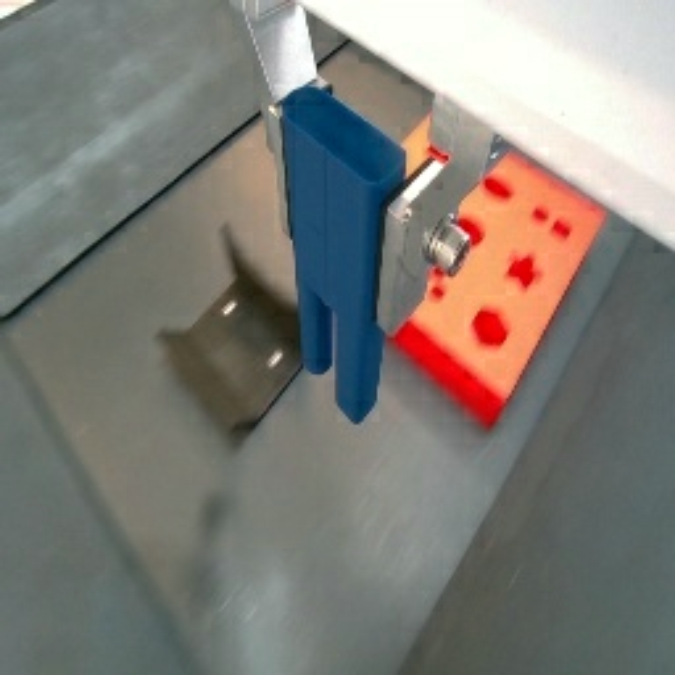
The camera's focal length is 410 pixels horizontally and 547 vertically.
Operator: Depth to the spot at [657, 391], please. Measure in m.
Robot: 0.339 metres
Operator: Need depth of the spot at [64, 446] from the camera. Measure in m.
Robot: 0.411 metres
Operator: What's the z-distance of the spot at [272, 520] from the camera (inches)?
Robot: 14.8 inches
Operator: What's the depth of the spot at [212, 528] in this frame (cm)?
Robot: 37.5 centimetres
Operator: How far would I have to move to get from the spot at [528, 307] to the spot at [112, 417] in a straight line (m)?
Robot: 0.432 metres
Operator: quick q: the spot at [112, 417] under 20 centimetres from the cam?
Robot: no
